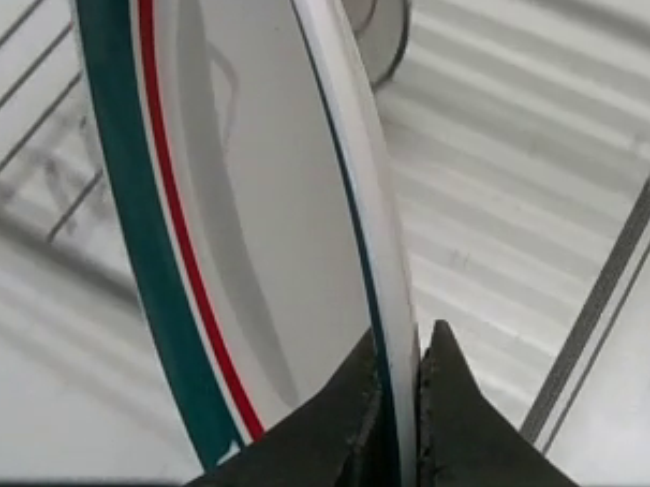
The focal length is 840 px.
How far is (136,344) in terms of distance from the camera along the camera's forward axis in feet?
1.69

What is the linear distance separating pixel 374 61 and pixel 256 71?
0.32 meters

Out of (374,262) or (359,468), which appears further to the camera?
(374,262)

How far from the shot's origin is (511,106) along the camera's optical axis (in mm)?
537

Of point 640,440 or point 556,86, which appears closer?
point 640,440

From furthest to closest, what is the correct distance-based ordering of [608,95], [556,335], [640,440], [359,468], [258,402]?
[608,95]
[556,335]
[640,440]
[258,402]
[359,468]

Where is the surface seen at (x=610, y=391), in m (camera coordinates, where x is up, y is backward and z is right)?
(-0.082, -0.447, 0.157)

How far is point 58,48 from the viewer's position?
62.3 cm

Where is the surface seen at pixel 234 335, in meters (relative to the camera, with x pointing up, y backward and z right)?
(-0.027, -0.253, -0.026)

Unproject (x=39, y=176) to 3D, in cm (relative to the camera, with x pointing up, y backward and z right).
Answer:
(4.3, -57.8, -18.3)

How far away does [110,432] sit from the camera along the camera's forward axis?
49.3 centimetres

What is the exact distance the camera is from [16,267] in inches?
21.74

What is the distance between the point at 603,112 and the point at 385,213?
44.7 centimetres

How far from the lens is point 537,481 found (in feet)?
0.26

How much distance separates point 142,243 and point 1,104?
0.38 meters

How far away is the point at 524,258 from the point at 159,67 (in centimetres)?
30.2

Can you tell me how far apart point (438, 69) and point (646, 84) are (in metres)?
0.14

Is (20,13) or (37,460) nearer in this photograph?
(37,460)

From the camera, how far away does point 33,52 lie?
0.62 m

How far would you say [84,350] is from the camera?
51.8 centimetres

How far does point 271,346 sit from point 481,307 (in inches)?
10.54

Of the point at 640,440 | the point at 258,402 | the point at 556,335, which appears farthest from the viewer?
the point at 556,335

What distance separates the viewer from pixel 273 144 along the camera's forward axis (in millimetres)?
202
